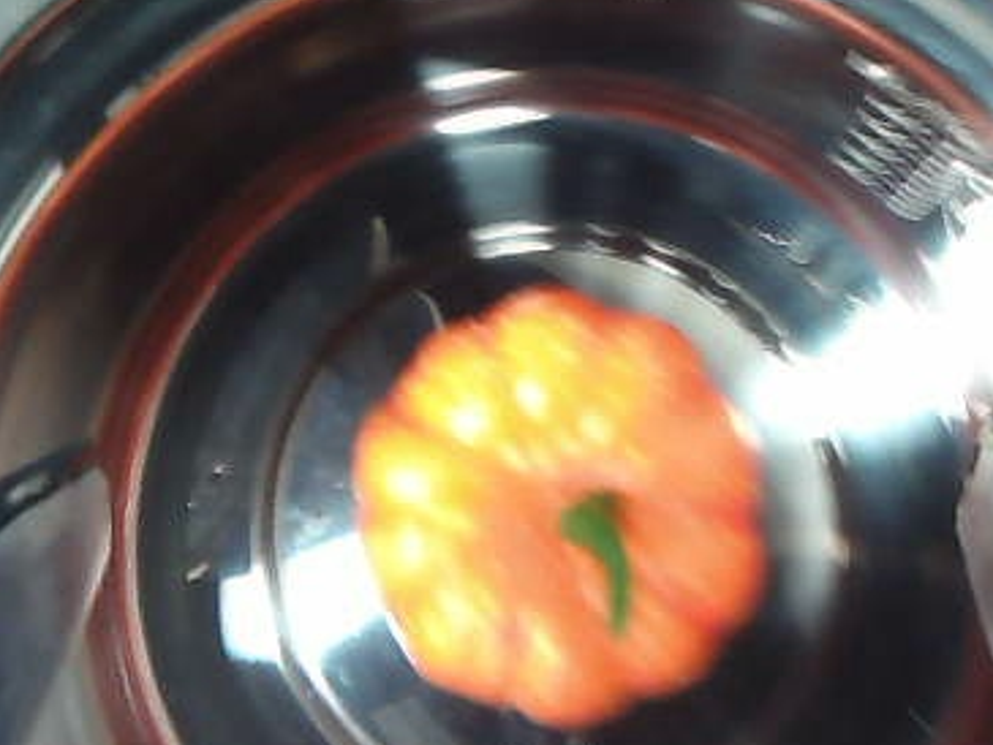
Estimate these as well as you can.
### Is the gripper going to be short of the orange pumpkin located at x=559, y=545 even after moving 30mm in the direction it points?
Yep.

